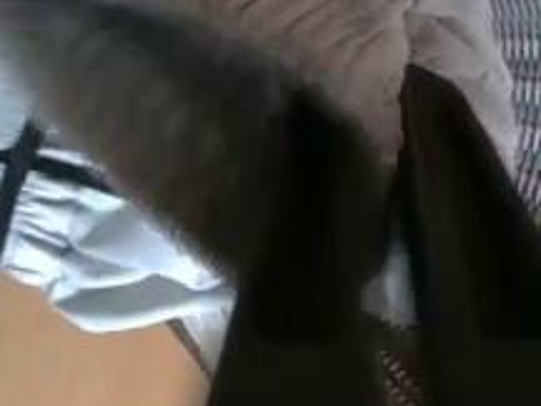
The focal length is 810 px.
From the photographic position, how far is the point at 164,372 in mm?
773

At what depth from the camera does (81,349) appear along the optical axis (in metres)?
0.73

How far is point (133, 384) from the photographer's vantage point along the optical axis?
0.76 metres

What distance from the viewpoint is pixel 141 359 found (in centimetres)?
75.6

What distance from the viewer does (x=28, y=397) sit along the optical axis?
71.4 centimetres

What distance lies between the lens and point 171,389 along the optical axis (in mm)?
786

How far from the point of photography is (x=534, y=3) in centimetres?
53.7
